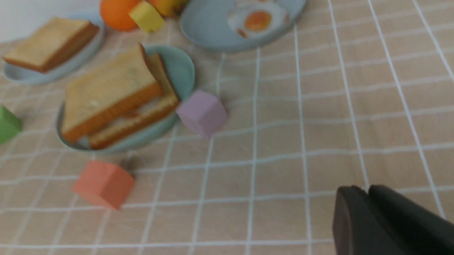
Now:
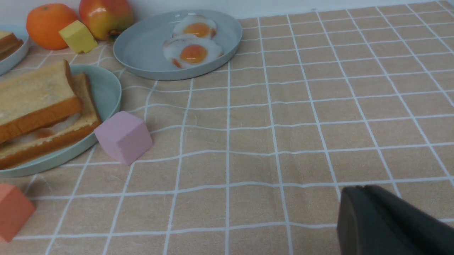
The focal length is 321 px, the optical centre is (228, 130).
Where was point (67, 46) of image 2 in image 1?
[137, 26]
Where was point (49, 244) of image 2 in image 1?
[151, 211]
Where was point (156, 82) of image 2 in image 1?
[224, 55]
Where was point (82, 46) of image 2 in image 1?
[151, 25]
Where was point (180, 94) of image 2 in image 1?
[249, 66]
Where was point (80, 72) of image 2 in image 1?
[154, 53]
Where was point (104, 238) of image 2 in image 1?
[196, 205]
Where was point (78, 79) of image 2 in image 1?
[154, 60]
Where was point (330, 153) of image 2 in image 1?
[412, 115]
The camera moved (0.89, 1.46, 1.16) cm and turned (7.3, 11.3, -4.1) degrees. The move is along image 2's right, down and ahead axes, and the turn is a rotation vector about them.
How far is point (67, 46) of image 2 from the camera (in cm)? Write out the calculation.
In image 1: (137, 26)
Lens distortion: small
Without the rotation = (137, 26) rotated by (-7.3, -11.3, 4.1) degrees = (75, 55)
Shift in y = 55 - 46 = 9 px, too small to triangulate
Estimated depth ≈ 54.1 cm
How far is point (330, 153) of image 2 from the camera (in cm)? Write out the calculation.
In image 1: (412, 115)
Lens distortion: small
Without the rotation = (412, 115) rotated by (-7.3, -11.3, 4.1) degrees = (335, 166)
Shift in y = 166 - 153 = 13 px
Pixels from centre = 166 - 130 = 36 px
Depth = (focal length · move down - pixels from centre · move ahead) / shift = (321 · 1.46 - 36 · 1.16) / 13 = (468.66 - 41.76) / 13 = 426.9 / 13 = 32.8 cm
